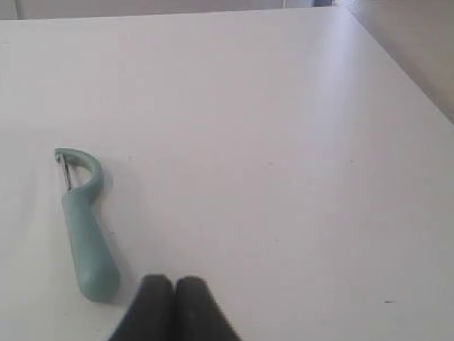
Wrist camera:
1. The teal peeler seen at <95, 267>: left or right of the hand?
To grasp the teal peeler seen at <95, 267>, the jaws have to slide left.
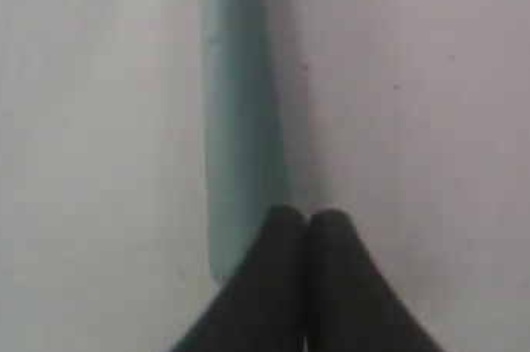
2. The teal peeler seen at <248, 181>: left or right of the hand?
To grasp the teal peeler seen at <248, 181>, the jaws have to slide left.
